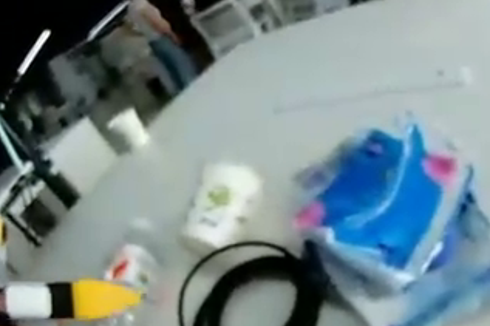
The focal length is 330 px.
**Question:** Edge to edge, how wide is the paper cup at column 227, row 198 in inches? Number only.
**Answer:** 2.0

**Question:** Guess how far the paper cup at column 227, row 198 is from the lens. I need it in inches. Number only.
**Answer:** 11.6

**Question:** What does the paper cup at column 227, row 198 measure lengthwise in inches? Number only.
**Answer:** 3.4

